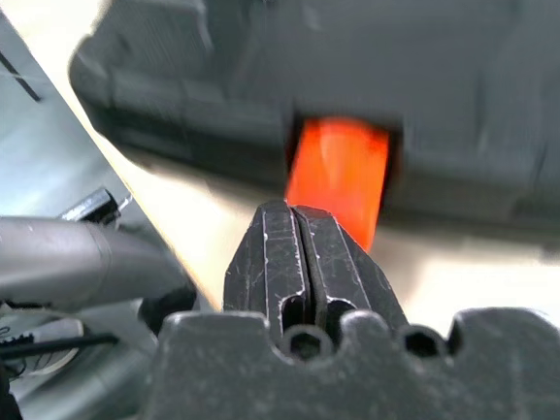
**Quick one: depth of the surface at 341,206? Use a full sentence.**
From the viewpoint of this photo, the surface at 341,206 is 10.5 centimeters away.

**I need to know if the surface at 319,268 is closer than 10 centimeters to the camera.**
yes

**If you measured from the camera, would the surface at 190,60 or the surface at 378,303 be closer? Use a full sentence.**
Of the surface at 190,60 and the surface at 378,303, the one in front from the camera's view is the surface at 378,303.

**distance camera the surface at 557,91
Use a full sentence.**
The estimated depth of the surface at 557,91 from the camera is 12.3 centimeters.

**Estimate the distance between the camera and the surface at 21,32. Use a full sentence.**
Relative to the camera, the surface at 21,32 sits at a depth of 25.1 centimeters.

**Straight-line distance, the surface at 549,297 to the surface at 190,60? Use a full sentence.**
The distance from the surface at 549,297 to the surface at 190,60 is 17.4 centimeters.

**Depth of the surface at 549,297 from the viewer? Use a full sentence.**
The distance between the lens and the surface at 549,297 is 16.5 centimeters.

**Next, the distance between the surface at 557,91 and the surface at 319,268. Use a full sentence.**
The segment joining the surface at 557,91 and the surface at 319,268 has a length of 10.8 centimeters.

